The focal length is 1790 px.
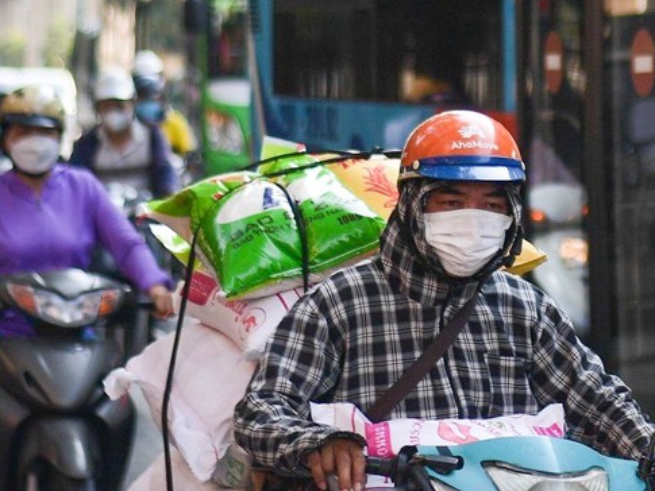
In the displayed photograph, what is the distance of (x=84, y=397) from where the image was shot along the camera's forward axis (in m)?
5.32

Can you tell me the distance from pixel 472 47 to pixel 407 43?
722mm

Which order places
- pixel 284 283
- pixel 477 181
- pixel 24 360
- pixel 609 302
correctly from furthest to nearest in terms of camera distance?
pixel 609 302 → pixel 24 360 → pixel 284 283 → pixel 477 181

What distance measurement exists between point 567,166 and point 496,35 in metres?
0.83

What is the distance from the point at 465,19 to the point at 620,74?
1.40 m

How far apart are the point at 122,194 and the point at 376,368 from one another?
21.4ft

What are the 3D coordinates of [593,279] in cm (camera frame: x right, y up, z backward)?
(99, -13, -663)

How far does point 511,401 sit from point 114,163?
6.89 metres

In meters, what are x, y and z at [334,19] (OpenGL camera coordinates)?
(0.04, 1.18, -9.34)

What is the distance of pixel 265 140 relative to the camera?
17.5 feet

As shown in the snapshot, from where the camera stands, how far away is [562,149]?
696cm

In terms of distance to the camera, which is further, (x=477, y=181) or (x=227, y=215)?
(x=227, y=215)

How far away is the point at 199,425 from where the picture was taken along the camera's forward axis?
4.10 metres

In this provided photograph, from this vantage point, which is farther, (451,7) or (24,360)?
(451,7)

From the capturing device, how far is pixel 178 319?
169 inches

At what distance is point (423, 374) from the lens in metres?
3.59

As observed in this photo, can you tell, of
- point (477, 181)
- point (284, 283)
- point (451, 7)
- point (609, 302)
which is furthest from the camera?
point (451, 7)

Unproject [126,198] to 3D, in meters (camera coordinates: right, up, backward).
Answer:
(-1.12, 0.26, -9.95)

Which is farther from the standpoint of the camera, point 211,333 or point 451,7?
point 451,7

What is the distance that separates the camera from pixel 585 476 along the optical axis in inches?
118

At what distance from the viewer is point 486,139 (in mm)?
3535

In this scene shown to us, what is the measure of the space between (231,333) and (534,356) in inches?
34.7

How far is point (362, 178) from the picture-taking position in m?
4.76
